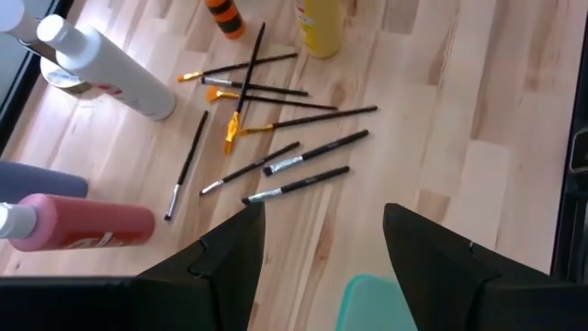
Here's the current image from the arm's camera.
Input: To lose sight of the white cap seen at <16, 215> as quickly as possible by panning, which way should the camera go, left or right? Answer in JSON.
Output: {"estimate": "right"}
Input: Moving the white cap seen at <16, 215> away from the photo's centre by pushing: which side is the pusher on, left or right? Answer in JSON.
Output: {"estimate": "right"}
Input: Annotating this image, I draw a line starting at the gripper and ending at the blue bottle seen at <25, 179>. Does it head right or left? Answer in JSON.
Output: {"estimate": "left"}
